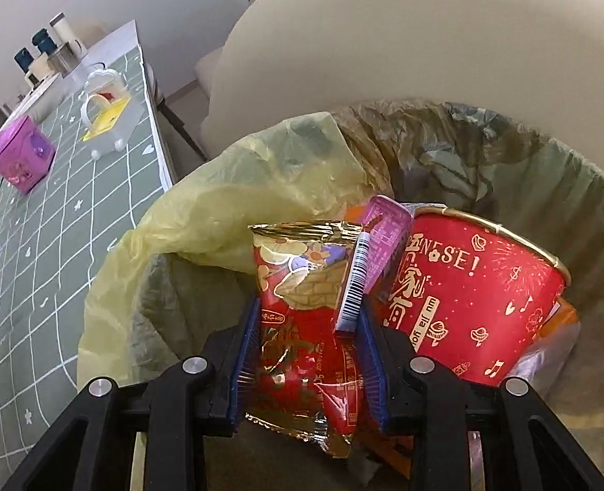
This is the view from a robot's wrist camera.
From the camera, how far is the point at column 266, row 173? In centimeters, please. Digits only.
13.8
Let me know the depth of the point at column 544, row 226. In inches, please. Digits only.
5.4
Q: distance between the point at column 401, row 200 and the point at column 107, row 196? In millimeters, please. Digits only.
258
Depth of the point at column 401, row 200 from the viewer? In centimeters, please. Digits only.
17.8
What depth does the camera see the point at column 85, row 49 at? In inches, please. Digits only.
33.0
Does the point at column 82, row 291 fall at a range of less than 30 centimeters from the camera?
Yes.
